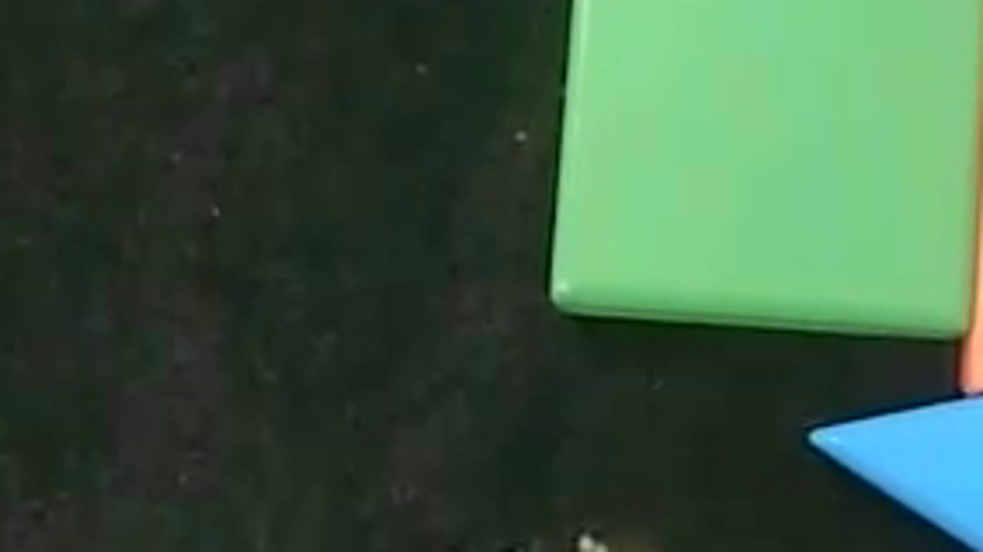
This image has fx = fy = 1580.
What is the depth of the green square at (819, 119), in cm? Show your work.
Real size ≈ 3.4 cm
Edges: (567, 102), (976, 130)
Apparent size = √((976 − 567)² + (130 − 102)²) = 410 px
Distance = focal length × real size / apparent size = 1580 × 3.4 / 410 = 13.1 cm
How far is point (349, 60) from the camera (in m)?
0.142
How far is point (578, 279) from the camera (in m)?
0.133
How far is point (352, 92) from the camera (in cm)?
14.2
